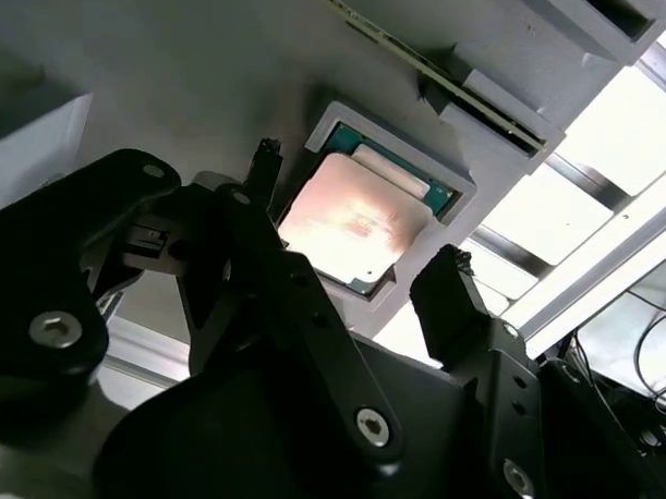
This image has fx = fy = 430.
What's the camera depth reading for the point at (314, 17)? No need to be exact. Approx. 13 cm.
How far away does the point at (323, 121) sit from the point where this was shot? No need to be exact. Approx. 13 cm.
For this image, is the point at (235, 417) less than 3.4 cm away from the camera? No.
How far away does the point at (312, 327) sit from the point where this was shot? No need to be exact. Approx. 8 cm.
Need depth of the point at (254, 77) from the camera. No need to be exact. Approx. 14 cm.
